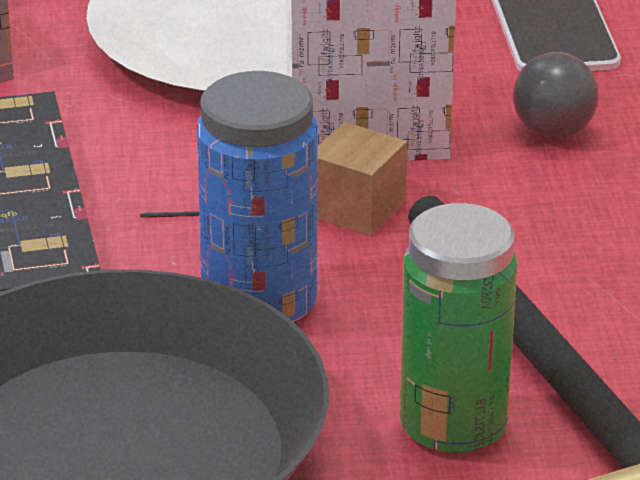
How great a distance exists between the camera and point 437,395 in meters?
1.385

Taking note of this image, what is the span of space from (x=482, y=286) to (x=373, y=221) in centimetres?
25.2

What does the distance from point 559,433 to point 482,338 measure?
0.099 metres

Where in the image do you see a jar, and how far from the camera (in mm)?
(457, 327), 1356 mm

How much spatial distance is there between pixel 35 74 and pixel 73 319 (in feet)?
1.078

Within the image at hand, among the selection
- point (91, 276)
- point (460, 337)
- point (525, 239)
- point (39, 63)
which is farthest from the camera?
point (39, 63)

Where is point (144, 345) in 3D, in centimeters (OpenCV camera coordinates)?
(-10.4, 6.3, 148.3)

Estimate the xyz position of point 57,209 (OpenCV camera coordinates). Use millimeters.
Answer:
(-165, -19, 1572)

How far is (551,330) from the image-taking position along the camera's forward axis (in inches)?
57.77

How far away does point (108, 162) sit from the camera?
5.458ft

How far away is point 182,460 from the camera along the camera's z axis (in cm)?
140.1

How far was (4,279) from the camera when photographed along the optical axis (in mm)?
1509

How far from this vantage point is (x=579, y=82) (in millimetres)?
1656

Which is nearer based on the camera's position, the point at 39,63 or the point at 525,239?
the point at 525,239

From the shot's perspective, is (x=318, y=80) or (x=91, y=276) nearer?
(x=91, y=276)

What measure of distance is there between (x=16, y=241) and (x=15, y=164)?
89 millimetres

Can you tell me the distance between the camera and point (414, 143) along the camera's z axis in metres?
1.658

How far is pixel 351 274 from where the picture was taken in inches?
61.33
